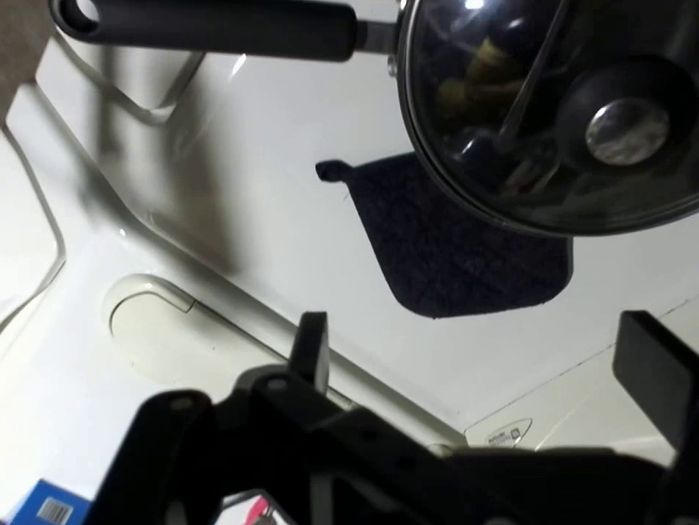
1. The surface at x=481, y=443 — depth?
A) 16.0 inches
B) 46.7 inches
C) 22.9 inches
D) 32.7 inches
C
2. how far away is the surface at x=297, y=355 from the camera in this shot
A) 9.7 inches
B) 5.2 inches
B
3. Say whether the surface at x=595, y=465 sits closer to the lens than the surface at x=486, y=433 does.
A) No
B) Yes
B
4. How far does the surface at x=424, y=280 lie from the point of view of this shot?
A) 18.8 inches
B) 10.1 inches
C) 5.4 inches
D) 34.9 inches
A
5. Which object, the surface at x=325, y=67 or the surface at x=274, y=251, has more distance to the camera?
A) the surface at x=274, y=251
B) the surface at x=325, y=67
A
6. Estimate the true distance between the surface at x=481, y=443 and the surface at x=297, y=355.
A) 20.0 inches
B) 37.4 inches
A
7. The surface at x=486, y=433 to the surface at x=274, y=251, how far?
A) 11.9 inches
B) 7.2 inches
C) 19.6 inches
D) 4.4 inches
A
